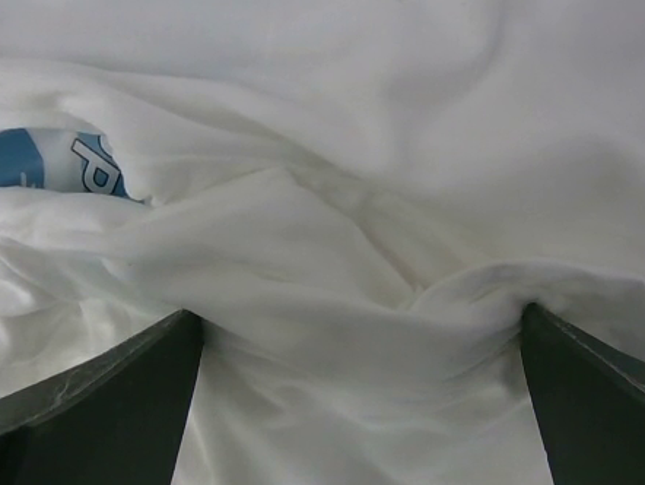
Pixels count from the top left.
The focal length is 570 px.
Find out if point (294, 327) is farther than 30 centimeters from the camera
no
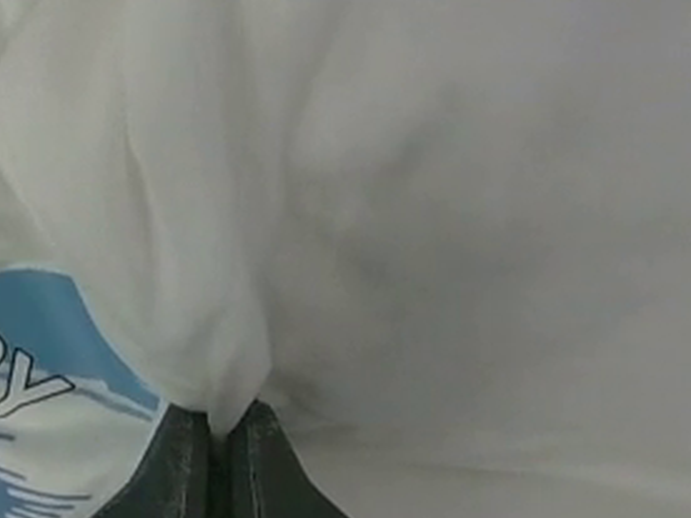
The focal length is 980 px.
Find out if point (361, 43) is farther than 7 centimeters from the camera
yes
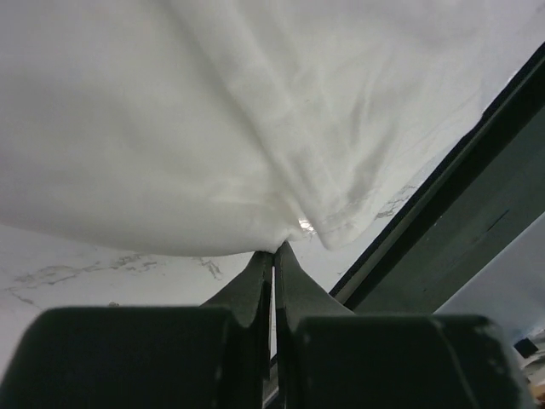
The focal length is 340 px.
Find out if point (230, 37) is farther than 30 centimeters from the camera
no
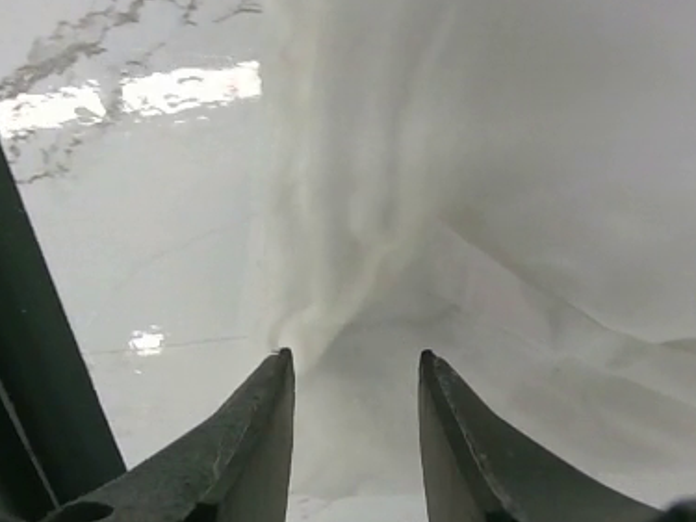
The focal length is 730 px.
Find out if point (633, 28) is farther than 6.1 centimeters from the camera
yes
